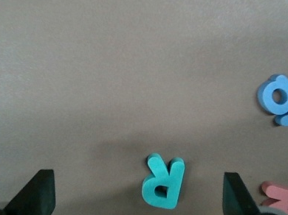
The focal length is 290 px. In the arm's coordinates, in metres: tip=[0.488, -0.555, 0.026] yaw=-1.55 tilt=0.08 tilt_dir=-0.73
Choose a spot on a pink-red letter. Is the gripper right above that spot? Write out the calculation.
Pink-red letter: at (282, 200)
Where the gripper would land: (140, 166)
Gap right in the image ≈ 0.097 m
Gap up in the image ≈ -0.025 m
Image right, in the arm's axes = (cos(yaw), sin(yaw)) = (cos(-1.55), sin(-1.55)) = (0.021, -1.000)
Image up, in the arm's axes = (-sin(yaw), cos(yaw)) = (1.000, 0.021)
Move = gap right × image right + gap up × image up = 0.097 × (0.021, -1.000) + (-0.025) × (1.000, 0.021) = (-0.023, -0.098) m
Goal = tip + move = (0.488, -0.555) + (-0.023, -0.098) = (0.465, -0.653) m
Length of the move = √((-0.023)² + (-0.098)²) = 0.101 m
Lined up (within 0.02 m)? 0.101 ≥ 0.02, so no
